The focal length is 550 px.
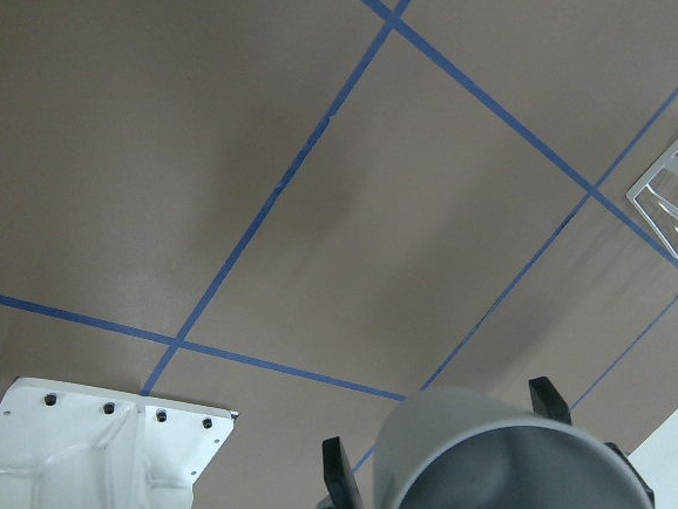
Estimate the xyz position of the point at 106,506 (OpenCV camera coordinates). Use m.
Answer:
(-0.249, 0.270, 0.586)

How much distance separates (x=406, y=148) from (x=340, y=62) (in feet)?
0.398

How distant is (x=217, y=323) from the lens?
59.9cm

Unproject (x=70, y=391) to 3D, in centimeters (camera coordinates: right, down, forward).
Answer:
(-27.5, 14.1, 56.3)

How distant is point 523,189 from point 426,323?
21.5 centimetres

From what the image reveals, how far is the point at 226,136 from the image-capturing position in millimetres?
488

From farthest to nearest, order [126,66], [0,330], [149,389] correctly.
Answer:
1. [149,389]
2. [0,330]
3. [126,66]

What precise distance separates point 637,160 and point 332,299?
44.9 centimetres

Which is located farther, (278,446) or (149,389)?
(278,446)

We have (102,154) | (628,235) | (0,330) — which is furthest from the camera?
(628,235)

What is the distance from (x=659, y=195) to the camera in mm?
781

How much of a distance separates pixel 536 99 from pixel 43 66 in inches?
18.88

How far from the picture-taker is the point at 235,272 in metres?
0.571

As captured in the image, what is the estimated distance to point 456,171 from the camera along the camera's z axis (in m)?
0.613

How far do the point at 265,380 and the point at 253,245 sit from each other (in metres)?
0.201

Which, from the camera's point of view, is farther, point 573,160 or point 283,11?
point 573,160

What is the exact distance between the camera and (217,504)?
77.6 centimetres

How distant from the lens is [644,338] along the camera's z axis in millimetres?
1006

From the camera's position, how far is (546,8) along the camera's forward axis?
21.34 inches

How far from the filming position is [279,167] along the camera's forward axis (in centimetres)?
52.5

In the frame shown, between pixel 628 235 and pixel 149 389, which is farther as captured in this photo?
pixel 628 235

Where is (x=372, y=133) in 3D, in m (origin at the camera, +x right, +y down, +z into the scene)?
(0.033, -0.121, 0.543)

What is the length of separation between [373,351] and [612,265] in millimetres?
406
